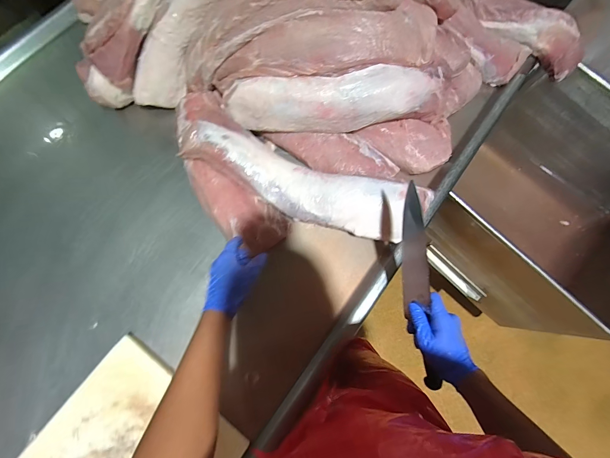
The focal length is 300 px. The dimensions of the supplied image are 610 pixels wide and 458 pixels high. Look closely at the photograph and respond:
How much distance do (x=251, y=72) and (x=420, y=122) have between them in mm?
383

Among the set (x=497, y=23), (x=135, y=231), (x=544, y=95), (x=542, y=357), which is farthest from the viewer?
(x=542, y=357)

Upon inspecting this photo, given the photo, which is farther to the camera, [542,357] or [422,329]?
[542,357]

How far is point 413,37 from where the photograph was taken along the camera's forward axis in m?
0.58

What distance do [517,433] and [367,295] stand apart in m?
0.29

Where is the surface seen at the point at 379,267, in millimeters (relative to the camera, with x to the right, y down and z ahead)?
(154, 80, 610)

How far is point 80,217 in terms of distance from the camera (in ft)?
2.25

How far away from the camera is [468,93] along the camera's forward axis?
0.71 metres

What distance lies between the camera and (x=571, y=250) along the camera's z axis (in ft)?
3.91

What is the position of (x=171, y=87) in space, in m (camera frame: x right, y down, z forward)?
(-0.315, -0.333, 0.697)

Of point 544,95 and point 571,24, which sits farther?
point 544,95

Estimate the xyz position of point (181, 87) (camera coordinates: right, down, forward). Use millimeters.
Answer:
(-296, -339, 707)

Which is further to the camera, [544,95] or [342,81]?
[544,95]

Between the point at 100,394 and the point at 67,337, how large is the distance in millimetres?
140

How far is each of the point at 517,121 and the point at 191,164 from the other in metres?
1.30

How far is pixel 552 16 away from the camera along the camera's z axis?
70.9 centimetres

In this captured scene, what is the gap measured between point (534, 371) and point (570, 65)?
1270 millimetres

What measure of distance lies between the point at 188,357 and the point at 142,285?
0.32m

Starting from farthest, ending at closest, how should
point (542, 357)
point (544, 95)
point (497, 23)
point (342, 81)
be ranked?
point (542, 357)
point (544, 95)
point (497, 23)
point (342, 81)

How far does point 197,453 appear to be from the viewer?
0.32 m

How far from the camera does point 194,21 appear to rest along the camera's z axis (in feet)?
2.07

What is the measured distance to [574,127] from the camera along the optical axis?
1.05 meters

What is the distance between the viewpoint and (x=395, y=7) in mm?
572
